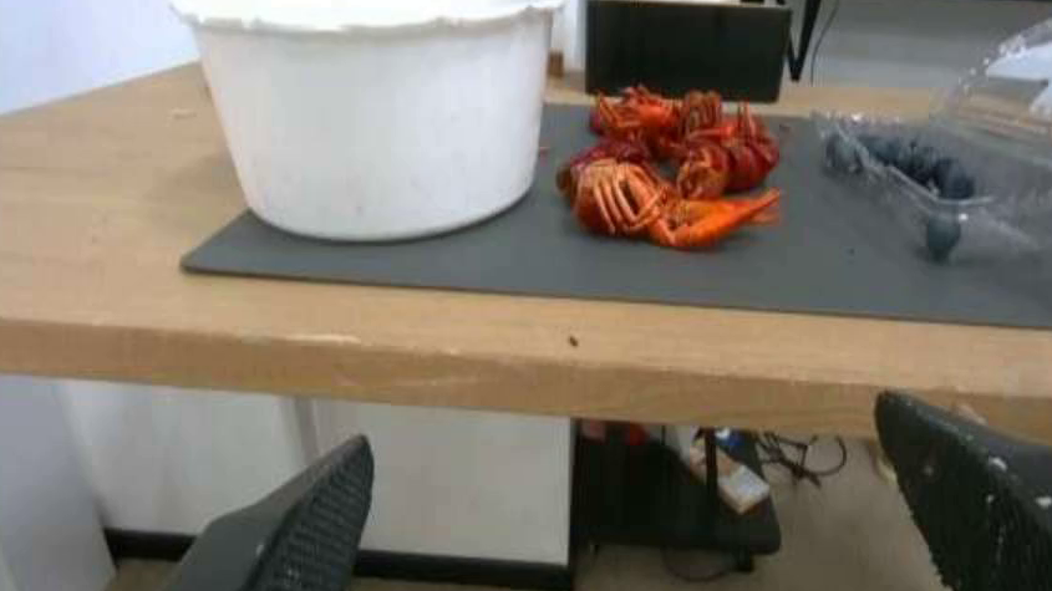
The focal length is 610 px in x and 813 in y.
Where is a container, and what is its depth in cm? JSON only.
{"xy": [377, 103], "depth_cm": 31.1}
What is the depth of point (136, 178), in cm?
43.7
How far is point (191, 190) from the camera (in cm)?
42.3
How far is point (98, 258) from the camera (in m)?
0.347
